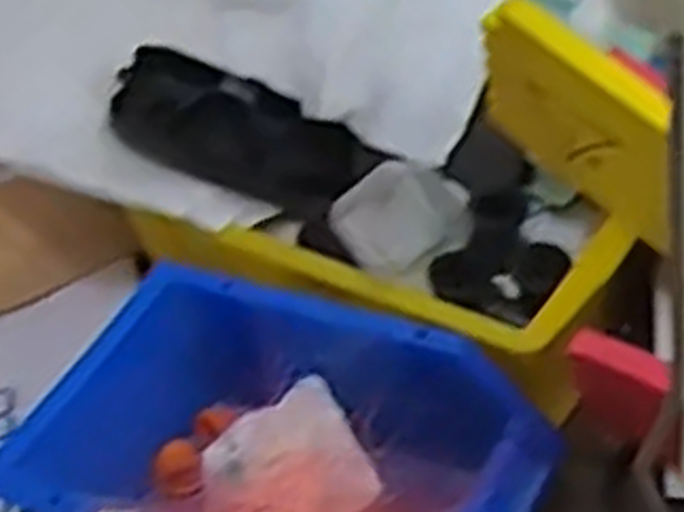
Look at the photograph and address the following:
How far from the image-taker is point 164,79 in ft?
1.943

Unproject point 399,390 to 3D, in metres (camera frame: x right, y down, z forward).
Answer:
(0.022, 0.051, 0.457)

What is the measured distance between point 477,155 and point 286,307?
13.8 cm

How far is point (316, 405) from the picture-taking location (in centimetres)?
47.5

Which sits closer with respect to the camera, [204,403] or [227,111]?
[204,403]

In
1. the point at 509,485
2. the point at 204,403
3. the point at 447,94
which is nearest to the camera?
the point at 509,485

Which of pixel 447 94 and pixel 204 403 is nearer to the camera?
pixel 204 403

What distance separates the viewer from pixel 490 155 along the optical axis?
586 millimetres

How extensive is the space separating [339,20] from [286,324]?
15.4 centimetres

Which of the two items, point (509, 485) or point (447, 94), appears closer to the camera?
point (509, 485)

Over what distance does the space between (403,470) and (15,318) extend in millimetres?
264

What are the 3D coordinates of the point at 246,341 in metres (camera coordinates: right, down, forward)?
(-0.037, 0.035, 0.504)

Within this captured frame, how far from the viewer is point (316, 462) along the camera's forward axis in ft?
1.490

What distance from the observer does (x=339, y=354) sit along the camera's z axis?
1.586ft

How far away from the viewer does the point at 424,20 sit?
0.553 metres

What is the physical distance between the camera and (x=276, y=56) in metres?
0.614

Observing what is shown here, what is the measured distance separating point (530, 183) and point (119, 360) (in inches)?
7.89

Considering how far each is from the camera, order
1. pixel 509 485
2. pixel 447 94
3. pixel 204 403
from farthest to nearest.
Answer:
pixel 447 94
pixel 204 403
pixel 509 485

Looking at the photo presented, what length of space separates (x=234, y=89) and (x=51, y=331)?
15.6 centimetres

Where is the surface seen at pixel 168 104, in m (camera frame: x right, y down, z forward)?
(-0.079, -0.071, 0.594)

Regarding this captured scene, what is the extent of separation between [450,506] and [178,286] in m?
0.146

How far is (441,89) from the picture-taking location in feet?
1.901

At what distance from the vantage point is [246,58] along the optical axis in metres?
0.614
